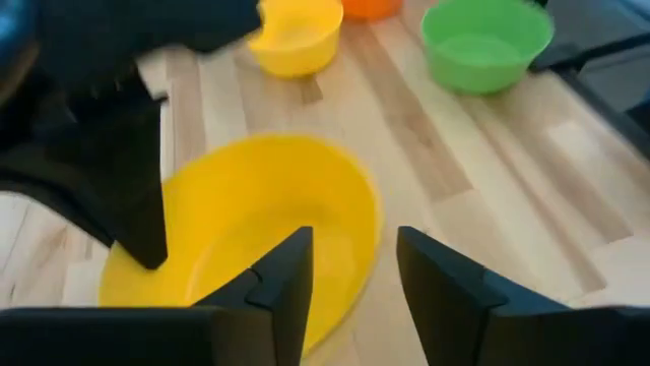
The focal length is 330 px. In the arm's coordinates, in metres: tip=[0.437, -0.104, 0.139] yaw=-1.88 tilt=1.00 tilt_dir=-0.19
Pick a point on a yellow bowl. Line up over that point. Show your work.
Yellow bowl: pixel (240, 186)
Going straight down, the gripper lands at: (380, 340)
Gap right in the picture ≈ -0.071 m
Gap up in the picture ≈ 0.064 m
Picture right, in the arm's axes = (cos(yaw), sin(yaw)) = (cos(-1.88), sin(-1.88)) = (-0.304, -0.953)
Picture up, in the arm's axes = (-sin(yaw), cos(yaw)) = (0.953, -0.304)
Move = gap right × picture right + gap up × picture up = -0.071 × (-0.304, -0.953) + 0.064 × (0.953, -0.304) = (0.083, 0.048) m
Target = tip + move = (0.437, -0.104) + (0.083, 0.048) = (0.520, -0.056) m
Length of the move = √(0.083² + 0.048²) = 0.096 m
Lined up before moving (within 0.02 m)? 0.096 ≥ 0.02, so no
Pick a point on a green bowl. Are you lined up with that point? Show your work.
Green bowl: pixel (485, 36)
Going straight down, the gripper lands at: (380, 340)
Gap right in the picture ≈ 0.150 m
Gap up in the picture ≈ 0.312 m
Picture right, in the arm's axes = (cos(yaw), sin(yaw)) = (cos(-1.88), sin(-1.88)) = (-0.304, -0.953)
Picture up, in the arm's axes = (-sin(yaw), cos(yaw)) = (0.953, -0.304)
Move = gap right × picture right + gap up × picture up = 0.150 × (-0.304, -0.953) + 0.312 × (0.953, -0.304) = (0.252, -0.238) m
Target = tip + move = (0.437, -0.104) + (0.252, -0.238) = (0.689, -0.342) m
Length of the move = √(0.252² + (-0.238)²) = 0.347 m
Lined up (within 0.02 m)? 0.347 ≥ 0.02, so no
